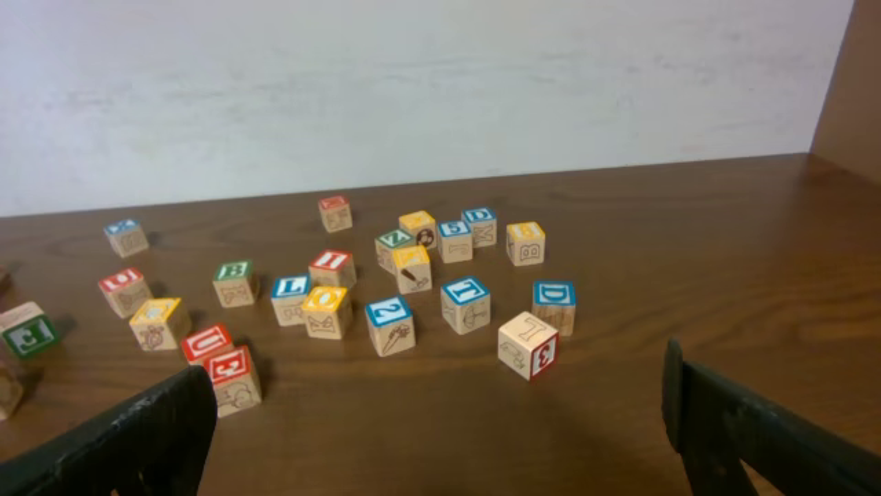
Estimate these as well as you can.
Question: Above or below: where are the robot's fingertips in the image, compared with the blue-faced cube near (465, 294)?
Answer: below

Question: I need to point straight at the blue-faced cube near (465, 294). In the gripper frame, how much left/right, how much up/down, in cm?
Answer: 2.2 centimeters right / 10.8 centimeters down

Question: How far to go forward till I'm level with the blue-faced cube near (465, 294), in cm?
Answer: 23.1 centimeters

